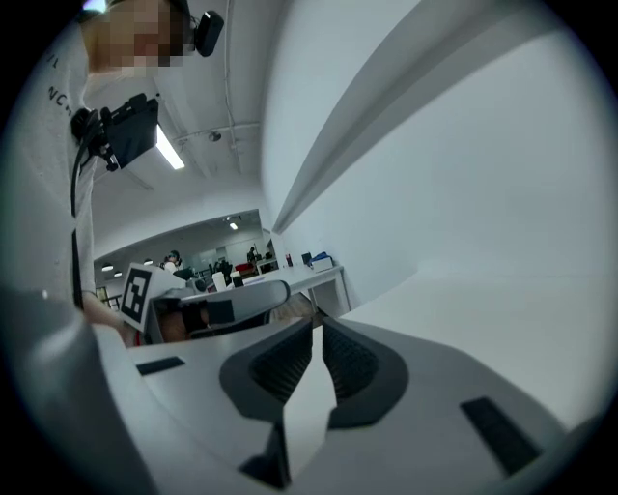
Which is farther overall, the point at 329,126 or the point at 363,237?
the point at 363,237

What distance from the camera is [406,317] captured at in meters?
0.287

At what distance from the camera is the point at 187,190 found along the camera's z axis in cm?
287.3

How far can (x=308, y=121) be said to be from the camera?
63.7 cm

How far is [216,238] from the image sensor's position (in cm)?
437.5

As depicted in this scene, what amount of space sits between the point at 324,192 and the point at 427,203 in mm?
719

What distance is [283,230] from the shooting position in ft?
9.349

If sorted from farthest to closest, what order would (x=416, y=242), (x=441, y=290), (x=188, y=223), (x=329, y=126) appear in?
(x=188, y=223)
(x=329, y=126)
(x=416, y=242)
(x=441, y=290)

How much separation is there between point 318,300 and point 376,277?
4.114 feet

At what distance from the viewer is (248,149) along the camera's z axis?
2489 millimetres

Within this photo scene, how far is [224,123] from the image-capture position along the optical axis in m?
1.813

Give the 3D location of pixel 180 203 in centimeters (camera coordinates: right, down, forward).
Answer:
(-325.7, -102.6, 280.3)

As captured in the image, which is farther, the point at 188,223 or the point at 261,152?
the point at 188,223

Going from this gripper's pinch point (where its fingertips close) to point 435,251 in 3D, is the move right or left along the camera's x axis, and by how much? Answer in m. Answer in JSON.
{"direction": "right", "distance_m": 0.439}

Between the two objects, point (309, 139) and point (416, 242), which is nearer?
point (416, 242)

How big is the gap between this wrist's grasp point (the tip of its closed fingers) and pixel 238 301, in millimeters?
58

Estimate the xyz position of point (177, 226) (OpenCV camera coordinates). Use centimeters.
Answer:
(-325.7, -44.1, 277.0)

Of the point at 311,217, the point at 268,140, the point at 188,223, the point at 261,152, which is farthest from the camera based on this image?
the point at 188,223

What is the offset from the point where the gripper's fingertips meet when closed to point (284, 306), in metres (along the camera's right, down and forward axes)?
(-0.477, 1.049, 2.336)

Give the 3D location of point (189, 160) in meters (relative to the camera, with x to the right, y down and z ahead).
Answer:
(-2.589, -1.783, 2.292)

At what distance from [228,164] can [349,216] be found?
141.54 inches

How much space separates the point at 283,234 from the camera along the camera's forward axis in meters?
2.991

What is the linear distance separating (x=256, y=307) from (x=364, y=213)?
27.82 inches

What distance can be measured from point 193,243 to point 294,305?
13.686ft

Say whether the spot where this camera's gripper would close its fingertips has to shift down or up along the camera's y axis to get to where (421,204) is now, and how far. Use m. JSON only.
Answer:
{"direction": "up", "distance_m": 0.194}

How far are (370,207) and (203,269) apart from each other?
17.459 ft

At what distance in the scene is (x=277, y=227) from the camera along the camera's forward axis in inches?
116.34
